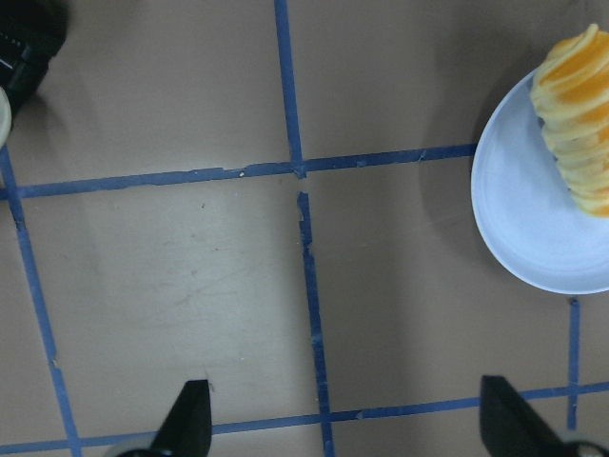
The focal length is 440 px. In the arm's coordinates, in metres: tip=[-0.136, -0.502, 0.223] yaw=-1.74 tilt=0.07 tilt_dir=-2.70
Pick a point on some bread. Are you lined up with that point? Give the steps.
Bread: pixel (569, 92)
Spot straight below the gripper: (312, 252)
Offset right in the image ≈ 0.182 m
Offset up in the image ≈ 0.123 m
Image right, in the arm's axes = (cos(yaw), sin(yaw)) = (cos(-1.74), sin(-1.74)) = (-0.168, -0.986)
Image up, in the arm's axes = (-sin(yaw), cos(yaw)) = (0.986, -0.168)
Move = offset right × image right + offset up × image up = 0.182 × (-0.168, -0.986) + 0.123 × (0.986, -0.168) = (0.091, -0.200) m
New position = tip + move = (-0.136, -0.502) + (0.091, -0.200) = (-0.045, -0.702) m
Length of the move = √(0.091² + (-0.200)²) = 0.220 m
Lined up (within 0.02 m)? 0.220 ≥ 0.02, so no
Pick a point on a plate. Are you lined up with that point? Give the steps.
Plate: pixel (550, 245)
Spot straight below the gripper: (312, 252)
Offset right in the image ≈ 0.210 m
Offset up in the image ≈ 0.000 m
Image right, in the arm's axes = (cos(yaw), sin(yaw)) = (cos(-1.74), sin(-1.74)) = (-0.168, -0.986)
Image up, in the arm's axes = (-sin(yaw), cos(yaw)) = (0.986, -0.168)
Move = offset right × image right + offset up × image up = 0.210 × (-0.168, -0.986) + 0.000 × (0.986, -0.168) = (-0.035, -0.207) m
New position = tip + move = (-0.136, -0.502) + (-0.035, -0.207) = (-0.171, -0.709) m
Length of the move = √((-0.035)² + (-0.207)²) = 0.210 m
Lined up (within 0.02 m)? 0.210 ≥ 0.02, so no
